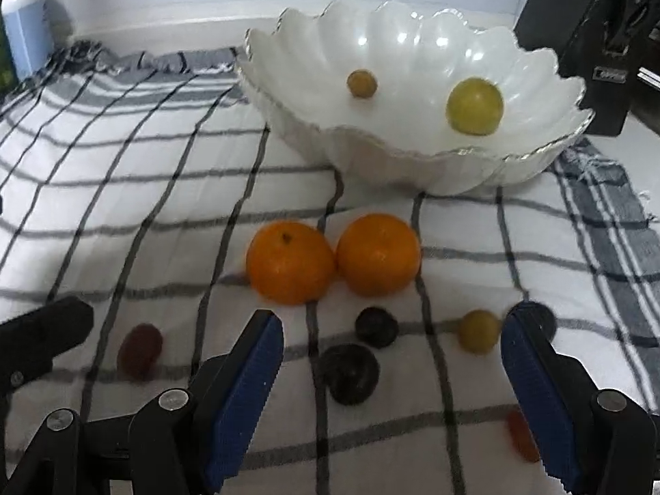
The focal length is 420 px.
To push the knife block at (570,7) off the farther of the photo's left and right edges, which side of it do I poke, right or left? right
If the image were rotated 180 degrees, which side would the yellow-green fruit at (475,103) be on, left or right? left
